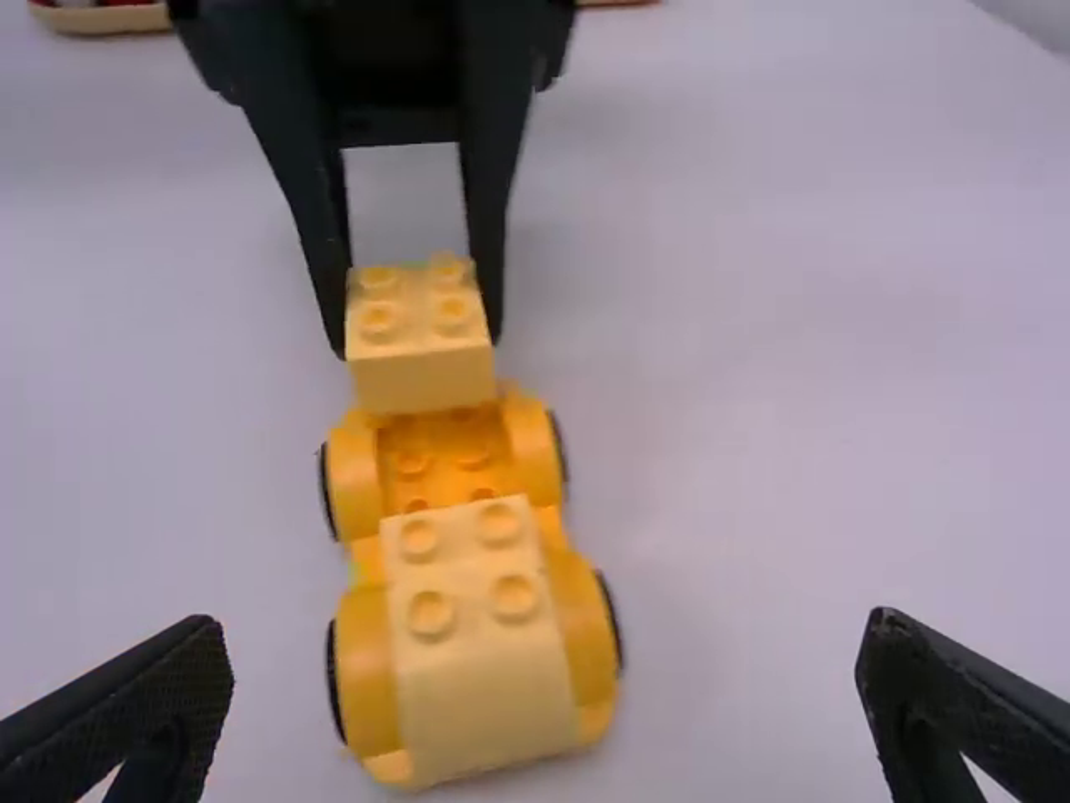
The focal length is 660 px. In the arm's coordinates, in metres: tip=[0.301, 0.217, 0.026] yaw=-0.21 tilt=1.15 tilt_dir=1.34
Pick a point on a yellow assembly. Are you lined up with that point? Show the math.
Yellow assembly: at (473, 639)
Going straight down, the gripper lands at: (533, 708)
Offset right in the image ≈ -0.012 m
Offset up in the image ≈ 0.012 m
Image right, in the arm's axes = (cos(yaw), sin(yaw)) = (cos(-0.21), sin(-0.21)) = (0.978, -0.208)
Image up, in the arm's axes = (-sin(yaw), cos(yaw)) = (0.208, 0.978)
Move = offset right · image right + offset up · image up = -0.012 · (0.978, -0.208) + 0.012 · (0.208, 0.978) = (-0.009, 0.014) m
New position = tip + move = (0.301, 0.217) + (-0.009, 0.014) = (0.292, 0.231) m
Distance to move = √((-0.009)² + 0.014²) = 0.017 m
Lined up (within 0.02 m)? 0.017 < 0.02, so yes
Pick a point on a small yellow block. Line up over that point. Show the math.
Small yellow block: at (418, 338)
Going straight down, the gripper lands at: (533, 708)
Offset right in the image ≈ -0.027 m
Offset up in the image ≈ 0.072 m
Image right, in the arm's axes = (cos(yaw), sin(yaw)) = (cos(-0.21), sin(-0.21)) = (0.978, -0.208)
Image up, in the arm's axes = (-sin(yaw), cos(yaw)) = (0.208, 0.978)
Move = offset right · image right + offset up · image up = -0.027 · (0.978, -0.208) + 0.072 · (0.208, 0.978) = (-0.011, 0.076) m
New position = tip + move = (0.301, 0.217) + (-0.011, 0.076) = (0.290, 0.293) m
Distance to move = √((-0.011)² + 0.076²) = 0.077 m
Lined up before the move (within 0.02 m)? 0.077 ≥ 0.02, so no
